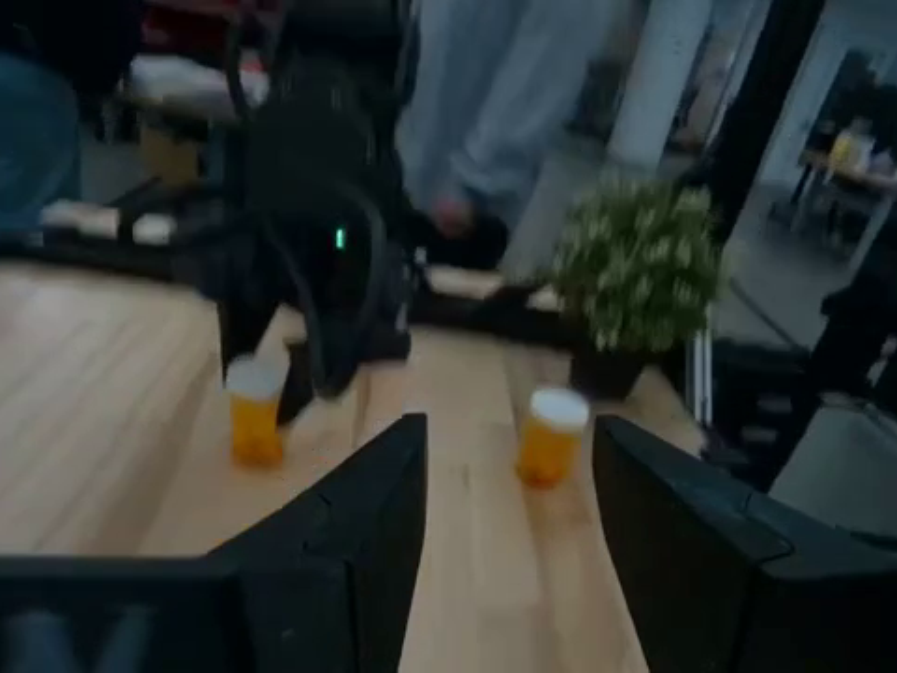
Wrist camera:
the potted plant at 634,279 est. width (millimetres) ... 137
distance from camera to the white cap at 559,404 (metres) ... 0.469
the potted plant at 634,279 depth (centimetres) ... 50.4
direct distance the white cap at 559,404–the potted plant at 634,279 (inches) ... 5.0
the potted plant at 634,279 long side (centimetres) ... 20.0
